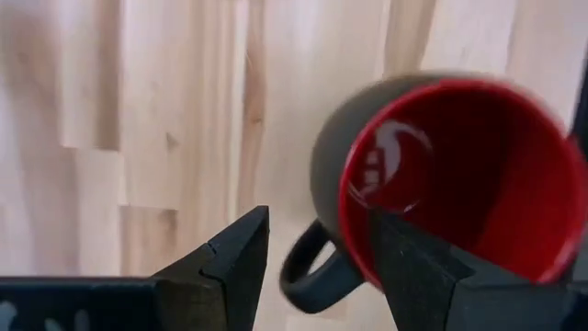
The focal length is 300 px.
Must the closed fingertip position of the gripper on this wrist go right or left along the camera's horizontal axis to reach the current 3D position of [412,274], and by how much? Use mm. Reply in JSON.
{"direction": "right", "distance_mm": 19}

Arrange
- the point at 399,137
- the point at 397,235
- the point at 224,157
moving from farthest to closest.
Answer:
1. the point at 224,157
2. the point at 399,137
3. the point at 397,235

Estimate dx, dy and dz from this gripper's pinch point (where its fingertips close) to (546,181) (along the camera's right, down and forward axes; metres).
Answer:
(0.085, -0.014, 0.002)

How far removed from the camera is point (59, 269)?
0.23 m

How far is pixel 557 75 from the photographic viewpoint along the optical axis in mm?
201

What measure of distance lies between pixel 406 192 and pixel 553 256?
9.3 centimetres

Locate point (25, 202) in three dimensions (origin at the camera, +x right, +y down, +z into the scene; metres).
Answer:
(-0.206, 0.026, 0.224)

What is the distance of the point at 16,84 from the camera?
0.21m

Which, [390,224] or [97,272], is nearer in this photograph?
[390,224]

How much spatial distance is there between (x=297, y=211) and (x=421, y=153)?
94mm

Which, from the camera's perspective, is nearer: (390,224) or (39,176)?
(390,224)

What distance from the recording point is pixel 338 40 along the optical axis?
0.20 m

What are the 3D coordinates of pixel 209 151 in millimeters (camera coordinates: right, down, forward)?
(-63, -12, 215)

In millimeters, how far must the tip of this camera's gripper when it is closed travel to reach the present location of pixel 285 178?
109

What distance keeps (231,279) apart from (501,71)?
0.23m

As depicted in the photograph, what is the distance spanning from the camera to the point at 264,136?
8.37 inches

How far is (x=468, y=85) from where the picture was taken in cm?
10.3

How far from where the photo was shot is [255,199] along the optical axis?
0.719ft

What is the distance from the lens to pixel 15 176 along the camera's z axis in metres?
0.22

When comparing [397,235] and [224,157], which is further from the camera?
[224,157]

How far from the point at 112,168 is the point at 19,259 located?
108 millimetres

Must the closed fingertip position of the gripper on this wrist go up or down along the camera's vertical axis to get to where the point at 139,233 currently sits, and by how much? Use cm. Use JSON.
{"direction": "down", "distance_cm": 3.0}

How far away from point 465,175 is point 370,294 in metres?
0.12

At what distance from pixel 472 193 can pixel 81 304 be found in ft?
0.55

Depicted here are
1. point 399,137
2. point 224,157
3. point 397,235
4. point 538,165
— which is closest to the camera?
point 397,235

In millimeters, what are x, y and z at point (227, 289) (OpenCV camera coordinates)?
(-14, 25, 61)

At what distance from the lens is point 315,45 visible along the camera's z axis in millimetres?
203
